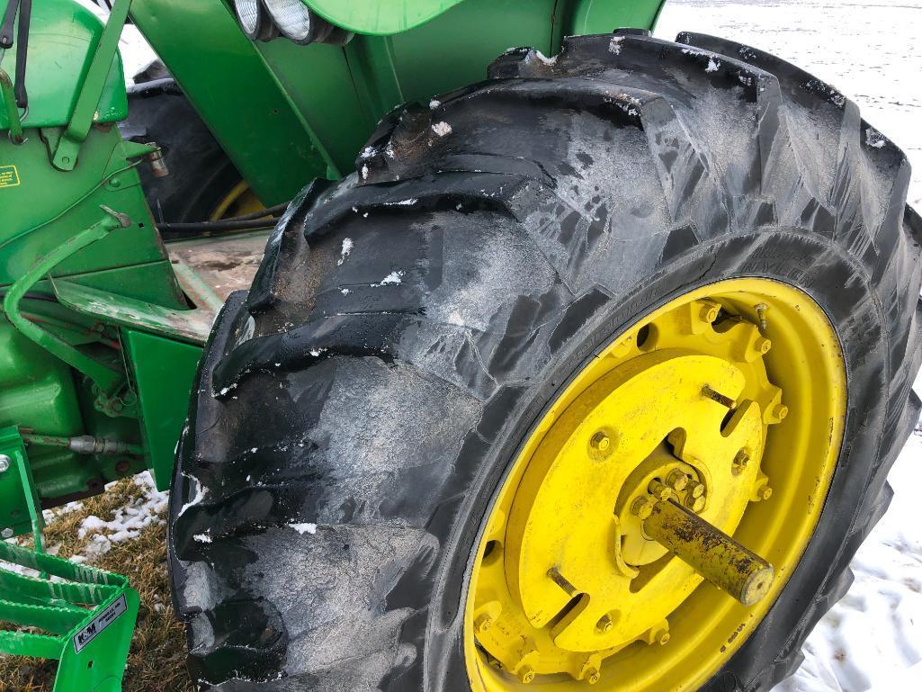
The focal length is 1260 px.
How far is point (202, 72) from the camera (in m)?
2.553
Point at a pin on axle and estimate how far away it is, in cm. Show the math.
Pixel: (710, 552)
Opposite edges: (644, 512), (767, 591)
Size in pixels = √((767 − 644)² + (591 − 512)²) = 146 px
True size ≈ 24.0 cm
Depth = focal length × true size ÷ size in pixels = 1260 × 24.0 ÷ 146 = 207.1 cm
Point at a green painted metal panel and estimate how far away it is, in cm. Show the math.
Pixel: (161, 394)
Opposite edges: (159, 337), (165, 488)
Size in pixels = √((165 − 159)² + (488 − 337)²) = 151 px
True size ≈ 26.2 cm
Depth = focal length × true size ÷ size in pixels = 1260 × 26.2 ÷ 151 = 218.6 cm
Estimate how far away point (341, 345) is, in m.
1.793
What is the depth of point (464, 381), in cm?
179.2
